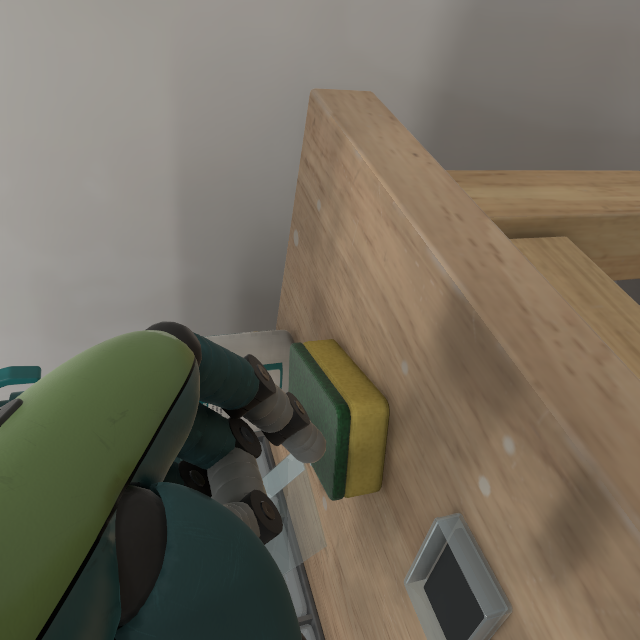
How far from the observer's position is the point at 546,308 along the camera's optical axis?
9.40 inches

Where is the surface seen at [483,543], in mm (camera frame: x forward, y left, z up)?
(238, -70, -95)

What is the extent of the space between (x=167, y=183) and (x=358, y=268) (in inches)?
9.58

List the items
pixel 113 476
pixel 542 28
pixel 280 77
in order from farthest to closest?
1. pixel 542 28
2. pixel 280 77
3. pixel 113 476

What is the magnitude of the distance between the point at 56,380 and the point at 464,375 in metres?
0.174

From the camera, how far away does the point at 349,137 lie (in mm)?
341

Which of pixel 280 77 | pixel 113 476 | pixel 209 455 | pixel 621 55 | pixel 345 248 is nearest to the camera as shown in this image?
pixel 113 476

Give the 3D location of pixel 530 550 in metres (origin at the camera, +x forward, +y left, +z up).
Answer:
(0.209, -0.079, -0.086)

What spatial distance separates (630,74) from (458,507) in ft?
1.722

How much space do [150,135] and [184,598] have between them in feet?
1.452

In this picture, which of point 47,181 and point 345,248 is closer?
point 345,248

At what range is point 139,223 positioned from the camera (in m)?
0.518

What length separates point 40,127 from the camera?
43.7 cm

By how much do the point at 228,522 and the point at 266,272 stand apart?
1.677 ft

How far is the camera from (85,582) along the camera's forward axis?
0.077 meters

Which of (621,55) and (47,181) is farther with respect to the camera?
(621,55)

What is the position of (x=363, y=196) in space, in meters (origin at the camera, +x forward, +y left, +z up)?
(0.324, -0.025, 0.072)

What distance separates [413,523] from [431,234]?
15.3cm

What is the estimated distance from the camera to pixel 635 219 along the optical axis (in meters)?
0.436

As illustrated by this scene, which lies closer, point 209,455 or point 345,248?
point 209,455

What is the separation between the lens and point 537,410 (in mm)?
199

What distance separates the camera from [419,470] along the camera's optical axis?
287 millimetres

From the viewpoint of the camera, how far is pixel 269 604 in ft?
0.328
